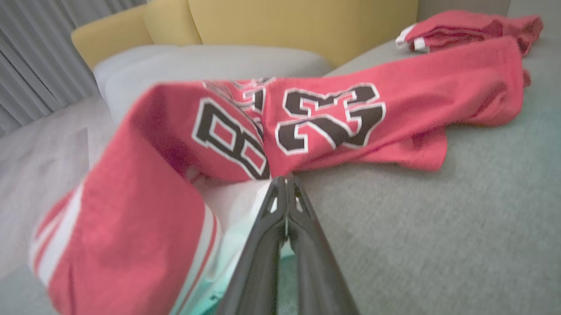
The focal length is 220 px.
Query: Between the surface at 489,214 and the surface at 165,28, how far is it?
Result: approx. 210.7 cm
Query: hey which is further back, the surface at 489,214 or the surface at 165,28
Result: the surface at 165,28
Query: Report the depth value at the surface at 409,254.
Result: approx. 11.4 cm
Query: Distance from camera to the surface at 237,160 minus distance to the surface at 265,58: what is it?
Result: approx. -47.8 cm
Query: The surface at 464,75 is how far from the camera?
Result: approx. 18.8 cm
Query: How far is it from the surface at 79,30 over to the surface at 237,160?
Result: approx. 282.1 cm
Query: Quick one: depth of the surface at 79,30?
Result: approx. 198.9 cm
